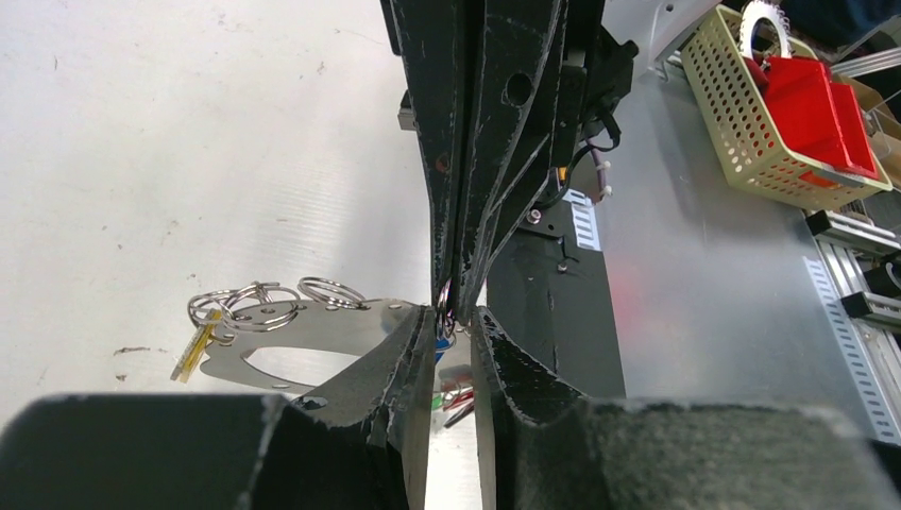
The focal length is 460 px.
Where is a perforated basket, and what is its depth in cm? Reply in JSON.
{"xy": [764, 169], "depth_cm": 55.9}
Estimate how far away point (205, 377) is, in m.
0.279
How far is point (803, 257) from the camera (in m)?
0.597
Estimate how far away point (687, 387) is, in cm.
42.0
